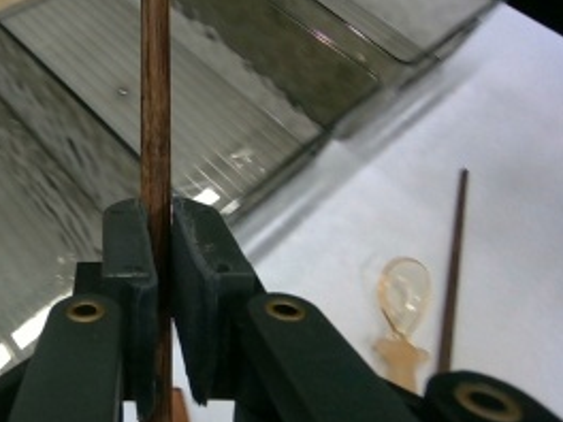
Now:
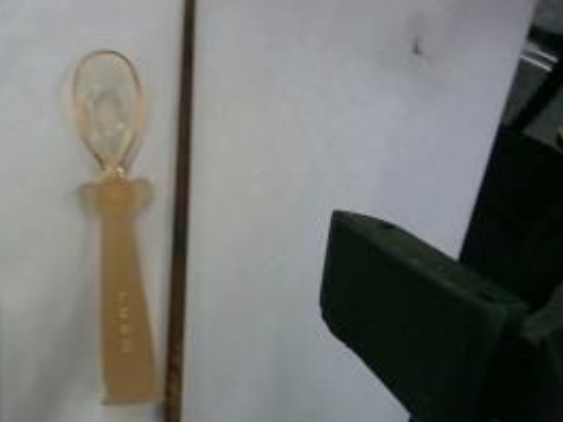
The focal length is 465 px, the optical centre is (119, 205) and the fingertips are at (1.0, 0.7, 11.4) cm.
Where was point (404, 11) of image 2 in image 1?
out of view
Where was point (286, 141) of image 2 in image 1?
[521, 361]
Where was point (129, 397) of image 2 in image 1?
out of view
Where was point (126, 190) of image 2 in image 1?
[415, 353]
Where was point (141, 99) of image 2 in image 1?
[428, 295]
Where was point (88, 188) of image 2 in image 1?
[384, 342]
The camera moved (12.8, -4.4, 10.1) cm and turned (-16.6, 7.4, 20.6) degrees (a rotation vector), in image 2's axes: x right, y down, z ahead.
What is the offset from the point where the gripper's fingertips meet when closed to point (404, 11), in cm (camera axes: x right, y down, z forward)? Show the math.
Match in image 1: out of view, so can't triangulate
Depth: about 21.8 cm
Right of the camera: about 13.5 cm
Down from the camera: about -9.2 cm
From the fingertips = (right, down, depth) - fingertips = (13.5, -9.2, 21.8) - (1.0, 0.7, 11.4) = (12.5, -9.9, 10.4) cm
Would the fingertips close on that exact spot? no
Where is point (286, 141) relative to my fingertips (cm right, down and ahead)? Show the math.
Match in image 1: (521, 361)
Lens distortion: small
With the camera's turn undone = (521, 361) rotated by (16.6, -7.4, -20.6) degrees = (426, 92)
Disparity in x = 426 - 286 = 140 px
Pixels from centre = 426 - 119 = 307 px
Depth = (focal length * move right - pixels from centre * move ahead) / disparity = (465 * 12.8 - 307 * 10.1) / 140 = (5952 - 3100.7) / 140 = 2851.3 / 140 = 20.4 cm
Right of the camera = (x - centre x) * depth / focal length = (286 - 119) * 20.4 / 465 = 7.3 cm
Down from the camera = (y - centre y) * depth / focal length = (141 - 205) * 20.4 / 465 = -2.8 cm
From the fingertips = (right, down, depth) - fingertips = (7.3, -2.8, 20.4) - (1.0, 0.7, 11.4) = (6.3, -3.5, 9.0) cm
Would the fingertips close on that exact spot? no
